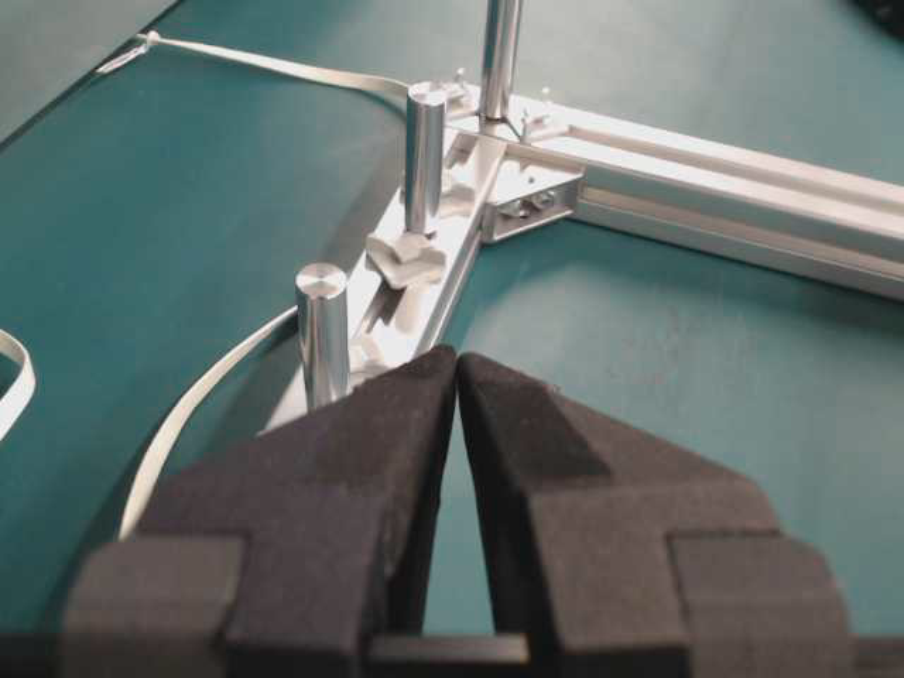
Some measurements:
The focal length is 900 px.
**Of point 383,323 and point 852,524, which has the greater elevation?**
point 383,323

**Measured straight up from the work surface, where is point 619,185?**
2.0cm

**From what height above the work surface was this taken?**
23.1cm

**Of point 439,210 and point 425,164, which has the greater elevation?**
point 425,164

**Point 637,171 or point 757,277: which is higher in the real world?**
point 637,171

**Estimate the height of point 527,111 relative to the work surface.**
3.5cm

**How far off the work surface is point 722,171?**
2.8cm

